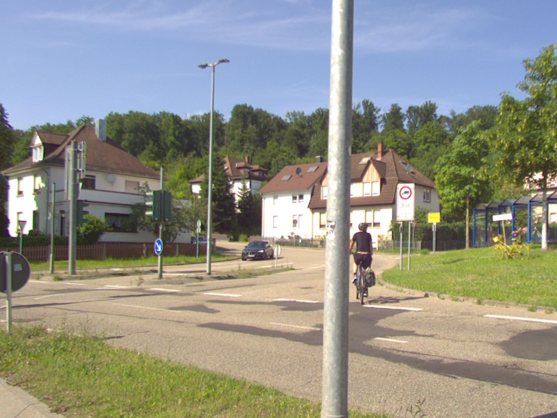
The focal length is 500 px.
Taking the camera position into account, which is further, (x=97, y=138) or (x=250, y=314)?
(x=97, y=138)

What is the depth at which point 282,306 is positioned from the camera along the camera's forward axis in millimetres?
11166

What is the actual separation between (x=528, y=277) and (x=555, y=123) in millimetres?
8386

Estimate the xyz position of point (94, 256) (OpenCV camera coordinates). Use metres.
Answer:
(-12.49, 3.23, 36.12)

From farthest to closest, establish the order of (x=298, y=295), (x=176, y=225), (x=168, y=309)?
1. (x=176, y=225)
2. (x=298, y=295)
3. (x=168, y=309)

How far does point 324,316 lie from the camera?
9524 millimetres

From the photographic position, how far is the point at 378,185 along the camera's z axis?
53198mm

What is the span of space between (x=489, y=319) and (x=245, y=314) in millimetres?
4760

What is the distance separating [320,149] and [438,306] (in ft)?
26.5

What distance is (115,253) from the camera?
4157cm

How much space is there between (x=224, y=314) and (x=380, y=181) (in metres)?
45.1

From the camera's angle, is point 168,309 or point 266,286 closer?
point 168,309

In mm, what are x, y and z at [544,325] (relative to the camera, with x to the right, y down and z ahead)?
(4234, 1796, 7460)

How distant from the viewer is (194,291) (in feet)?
52.0

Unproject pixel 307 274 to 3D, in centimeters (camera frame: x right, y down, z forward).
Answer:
(136, 288, 2255)

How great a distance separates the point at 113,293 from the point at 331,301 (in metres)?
7.69

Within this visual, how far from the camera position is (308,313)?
9893mm

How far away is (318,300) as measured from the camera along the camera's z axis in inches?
487

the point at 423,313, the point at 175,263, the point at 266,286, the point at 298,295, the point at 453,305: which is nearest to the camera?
the point at 423,313

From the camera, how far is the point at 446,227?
48814mm

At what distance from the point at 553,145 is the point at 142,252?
28902 mm

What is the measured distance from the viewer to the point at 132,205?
4289 centimetres

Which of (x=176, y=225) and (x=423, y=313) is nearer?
(x=423, y=313)
